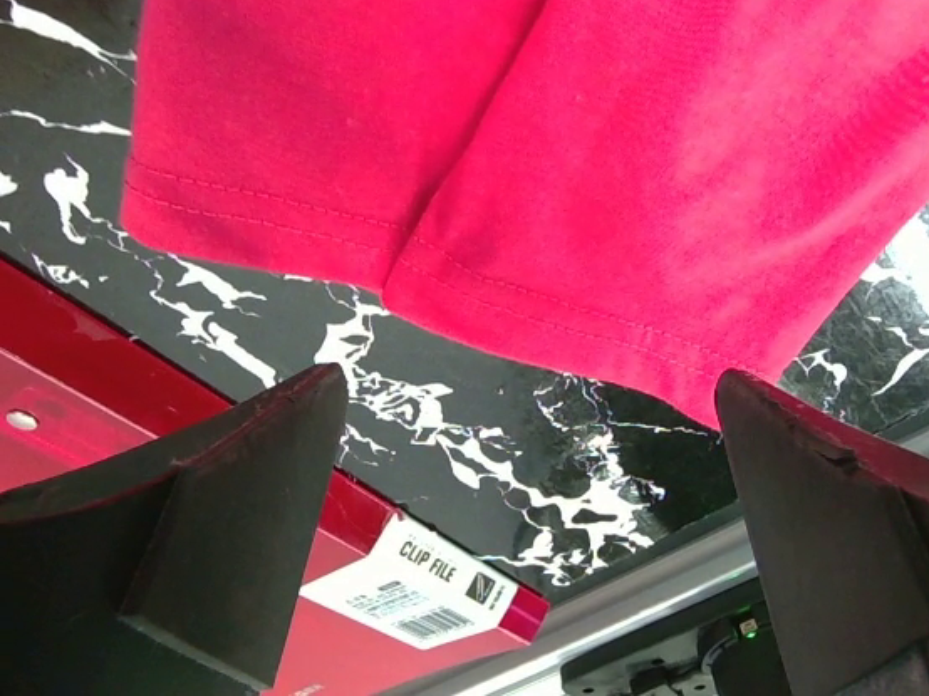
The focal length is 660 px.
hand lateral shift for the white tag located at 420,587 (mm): left by 43
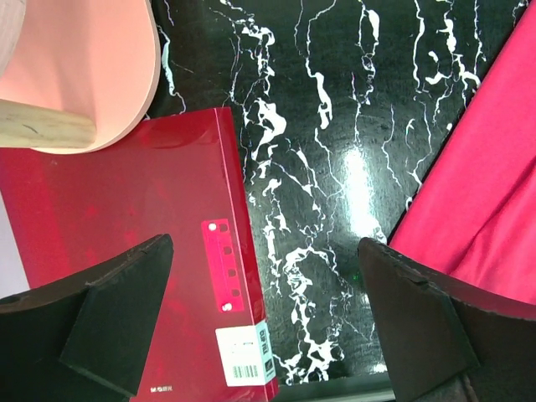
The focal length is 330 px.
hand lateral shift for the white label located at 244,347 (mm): left by 24
